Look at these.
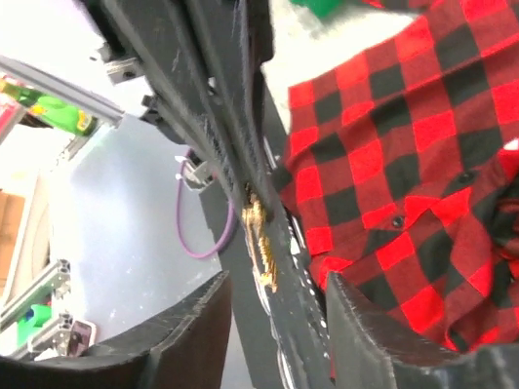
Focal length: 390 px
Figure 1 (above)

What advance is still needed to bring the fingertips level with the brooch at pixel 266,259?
Looks like 0.006 m.
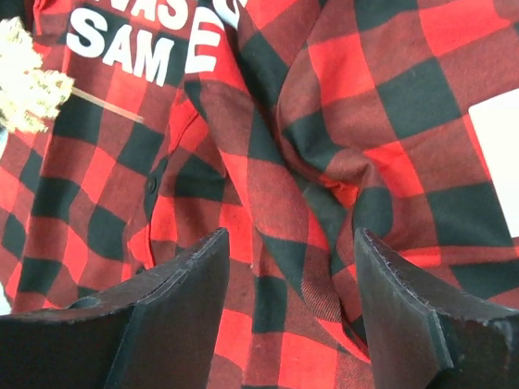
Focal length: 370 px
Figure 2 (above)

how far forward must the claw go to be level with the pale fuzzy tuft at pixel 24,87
Approx. 0.037 m.
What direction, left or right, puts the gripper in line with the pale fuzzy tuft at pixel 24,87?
My answer: left.
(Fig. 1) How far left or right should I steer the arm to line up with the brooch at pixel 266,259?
It comes to 0.005 m left.
